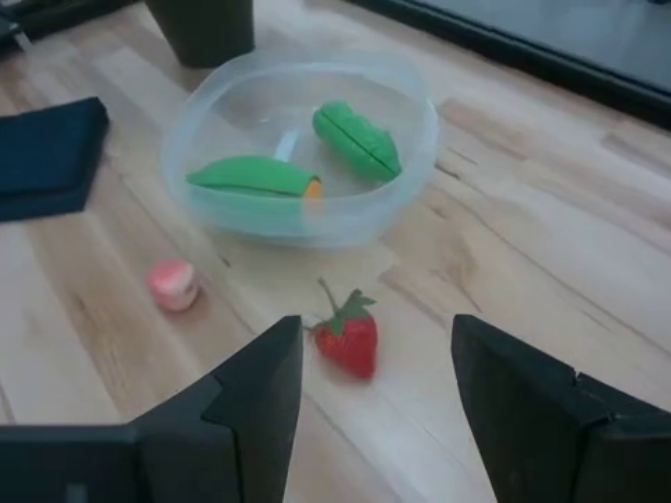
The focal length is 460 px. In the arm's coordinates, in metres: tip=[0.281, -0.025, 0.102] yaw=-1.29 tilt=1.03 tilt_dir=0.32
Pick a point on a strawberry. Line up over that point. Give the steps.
Strawberry: pixel (344, 334)
Where the gripper would land: (377, 464)
Gap right in the picture ≈ -0.013 m
Gap up in the picture ≈ 0.053 m
Picture right, in the arm's axes = (cos(yaw), sin(yaw)) = (cos(-1.29), sin(-1.29)) = (0.277, -0.961)
Picture up, in the arm's axes = (-sin(yaw), cos(yaw)) = (0.961, 0.277)
Move = gap right × picture right + gap up × picture up = -0.013 × (0.277, -0.961) + 0.053 × (0.961, 0.277) = (0.047, 0.027) m
New position = tip + move = (0.281, -0.025) + (0.047, 0.027) = (0.328, 0.002) m
Distance to move = √(0.047² + 0.027²) = 0.054 m
Lined up to begin with (within 0.02 m)? 0.054 ≥ 0.02, so no
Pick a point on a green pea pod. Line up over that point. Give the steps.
Green pea pod: pixel (357, 140)
Where the gripper would land: (377, 464)
Gap right in the picture ≈ -0.002 m
Gap up in the picture ≈ 0.197 m
Picture right, in the arm's axes = (cos(yaw), sin(yaw)) = (cos(-1.29), sin(-1.29)) = (0.277, -0.961)
Picture up, in the arm's axes = (-sin(yaw), cos(yaw)) = (0.961, 0.277)
Move = gap right × picture right + gap up × picture up = -0.002 × (0.277, -0.961) + 0.197 × (0.961, 0.277) = (0.189, 0.056) m
New position = tip + move = (0.281, -0.025) + (0.189, 0.056) = (0.470, 0.031) m
Distance to move = √(0.189² + 0.056²) = 0.197 m
Lined up to begin with (within 0.02 m)? 0.197 ≥ 0.02, so no
